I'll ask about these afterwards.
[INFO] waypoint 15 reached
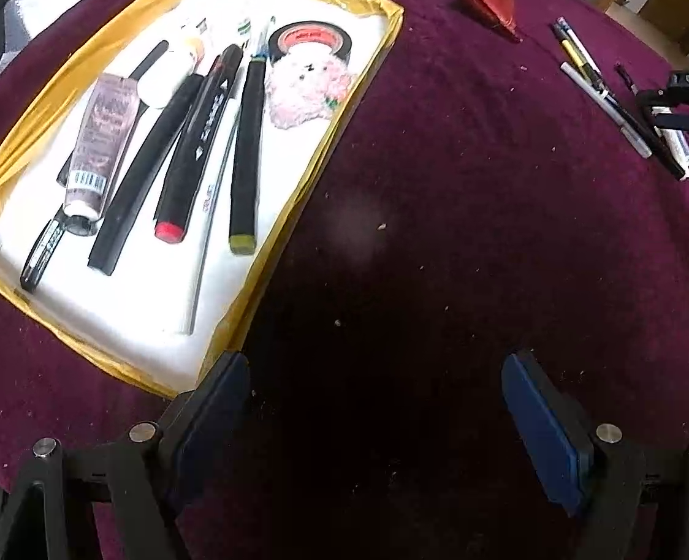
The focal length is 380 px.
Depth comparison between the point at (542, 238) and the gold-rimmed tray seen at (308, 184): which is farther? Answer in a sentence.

The farther one is the point at (542, 238).

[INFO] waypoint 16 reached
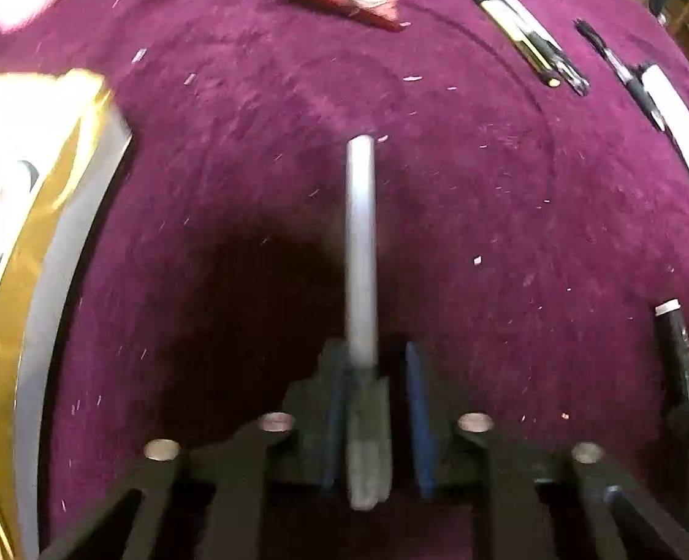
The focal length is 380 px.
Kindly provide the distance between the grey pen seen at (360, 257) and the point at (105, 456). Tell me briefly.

Somewhere around 12.0 cm.

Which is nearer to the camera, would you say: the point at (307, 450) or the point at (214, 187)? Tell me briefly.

Should be the point at (307, 450).

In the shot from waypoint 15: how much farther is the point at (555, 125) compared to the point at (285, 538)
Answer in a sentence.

The gap is 12.5 cm.

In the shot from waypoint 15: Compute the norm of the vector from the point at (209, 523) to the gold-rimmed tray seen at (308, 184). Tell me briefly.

17.2 cm

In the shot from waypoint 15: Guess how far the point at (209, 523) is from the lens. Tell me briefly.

About 14.5 cm.

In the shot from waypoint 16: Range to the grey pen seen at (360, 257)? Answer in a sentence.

I'd estimate 13.1 cm.

